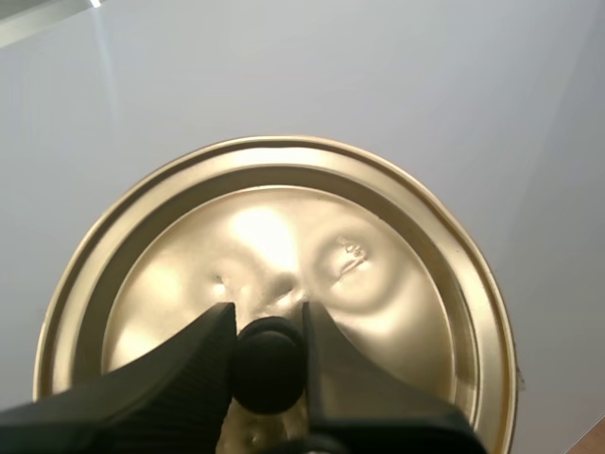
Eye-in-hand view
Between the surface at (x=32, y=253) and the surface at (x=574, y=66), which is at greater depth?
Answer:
The surface at (x=574, y=66).
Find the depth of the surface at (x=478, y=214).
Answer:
474 millimeters.
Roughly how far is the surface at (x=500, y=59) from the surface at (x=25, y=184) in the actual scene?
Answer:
639 millimeters.
